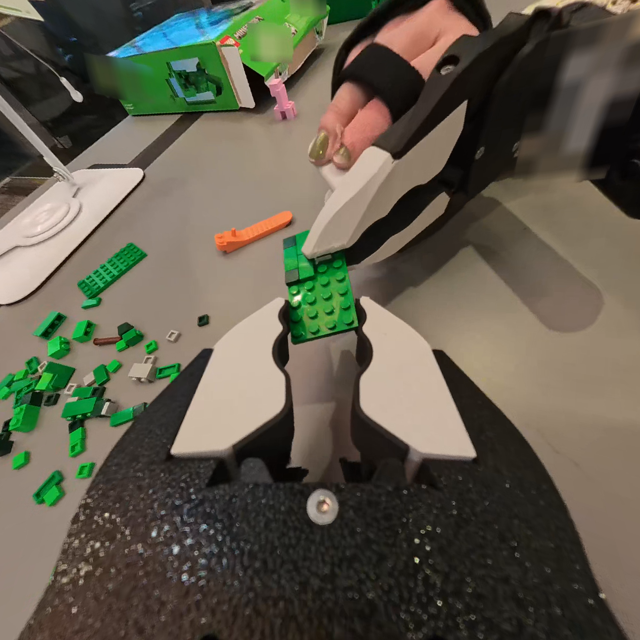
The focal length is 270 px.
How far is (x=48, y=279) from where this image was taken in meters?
0.28

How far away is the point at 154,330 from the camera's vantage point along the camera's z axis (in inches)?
8.41

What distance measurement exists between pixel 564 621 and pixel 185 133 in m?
0.54

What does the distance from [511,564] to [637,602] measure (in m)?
0.12

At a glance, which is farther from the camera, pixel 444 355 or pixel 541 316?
pixel 541 316

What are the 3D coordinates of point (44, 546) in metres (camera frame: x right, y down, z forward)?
(-0.151, 0.124, 0.148)

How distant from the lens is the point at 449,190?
156 millimetres

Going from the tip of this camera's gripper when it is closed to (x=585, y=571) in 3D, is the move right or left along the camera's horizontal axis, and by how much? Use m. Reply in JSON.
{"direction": "right", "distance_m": 0.044}

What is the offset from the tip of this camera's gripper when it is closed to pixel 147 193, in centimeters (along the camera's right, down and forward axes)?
(-21.6, -14.9, 19.0)

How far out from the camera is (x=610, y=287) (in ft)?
0.51

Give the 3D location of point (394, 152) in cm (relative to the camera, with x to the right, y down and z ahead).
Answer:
(3.0, -6.8, 10.9)

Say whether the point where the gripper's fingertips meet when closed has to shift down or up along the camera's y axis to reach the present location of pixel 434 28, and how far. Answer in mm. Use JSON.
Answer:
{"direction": "up", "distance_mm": 127}

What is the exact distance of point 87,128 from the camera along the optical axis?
87.30 inches

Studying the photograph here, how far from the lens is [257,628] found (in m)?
0.04

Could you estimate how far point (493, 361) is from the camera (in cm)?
14.9

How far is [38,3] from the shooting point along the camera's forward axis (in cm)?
252.0

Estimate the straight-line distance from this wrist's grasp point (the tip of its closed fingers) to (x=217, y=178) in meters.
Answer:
0.26

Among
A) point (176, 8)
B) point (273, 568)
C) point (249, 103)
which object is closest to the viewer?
point (273, 568)

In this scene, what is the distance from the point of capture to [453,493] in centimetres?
5.5

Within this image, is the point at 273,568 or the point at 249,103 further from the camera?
the point at 249,103

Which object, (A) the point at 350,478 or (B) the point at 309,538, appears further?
(A) the point at 350,478

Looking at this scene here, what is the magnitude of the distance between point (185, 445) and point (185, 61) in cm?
52.0

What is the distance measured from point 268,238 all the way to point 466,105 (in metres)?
0.17

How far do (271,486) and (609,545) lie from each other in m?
0.14

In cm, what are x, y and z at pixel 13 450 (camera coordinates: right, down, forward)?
(-20.9, 8.9, 18.3)

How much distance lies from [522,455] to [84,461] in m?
0.23

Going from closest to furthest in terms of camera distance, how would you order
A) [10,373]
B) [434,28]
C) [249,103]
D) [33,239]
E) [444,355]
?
1. [444,355]
2. [434,28]
3. [10,373]
4. [33,239]
5. [249,103]
